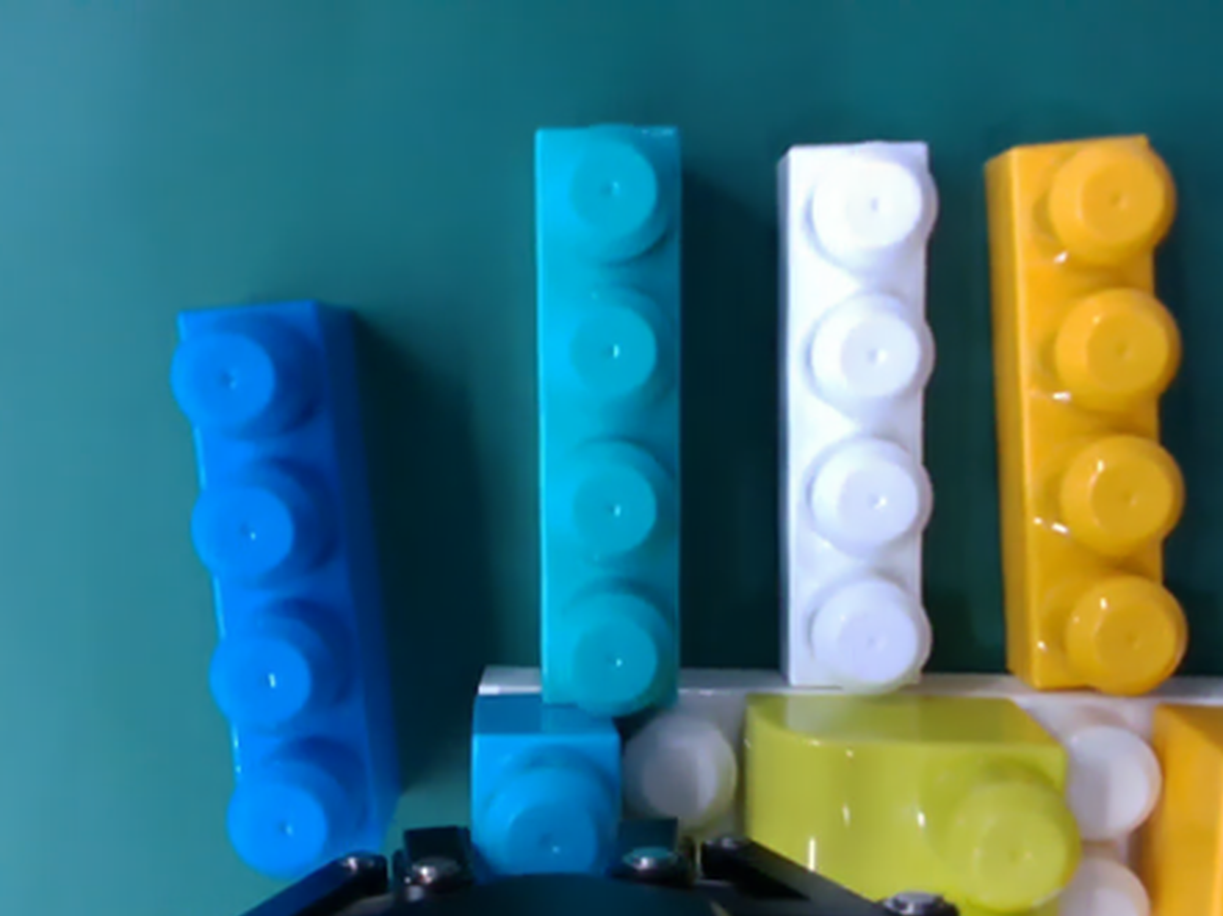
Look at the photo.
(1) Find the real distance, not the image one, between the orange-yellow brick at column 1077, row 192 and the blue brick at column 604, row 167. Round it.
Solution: 10 centimeters
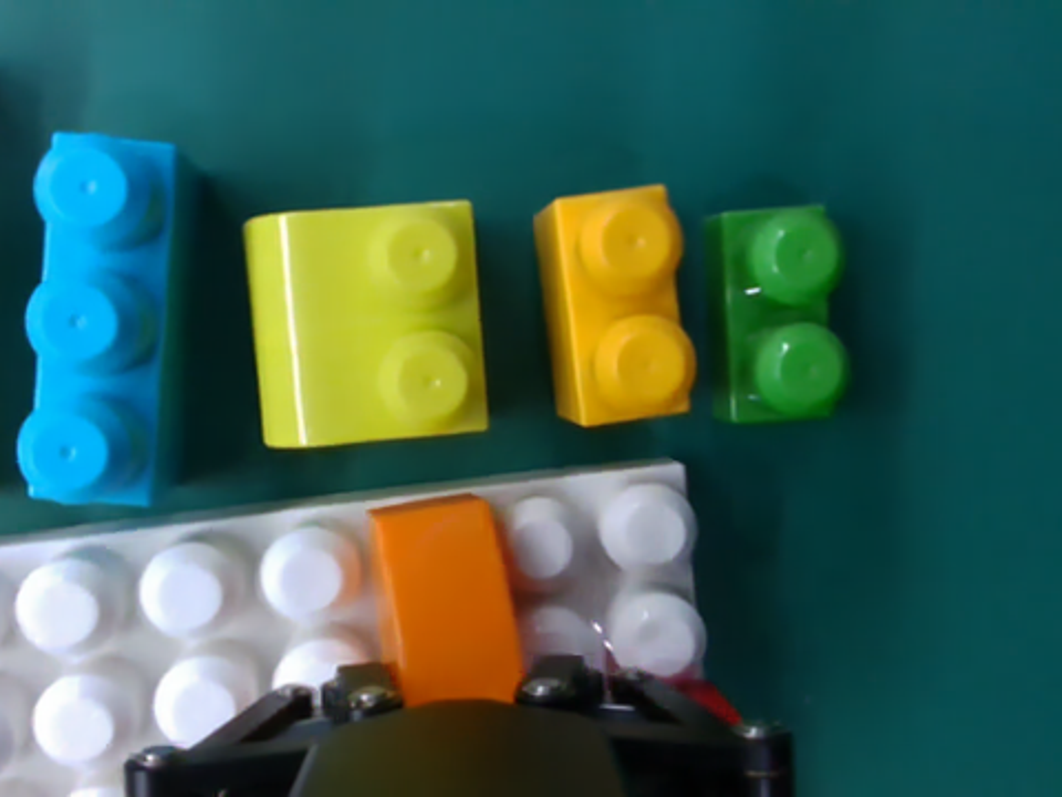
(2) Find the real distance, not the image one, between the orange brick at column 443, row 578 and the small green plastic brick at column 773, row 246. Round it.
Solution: 14 centimeters
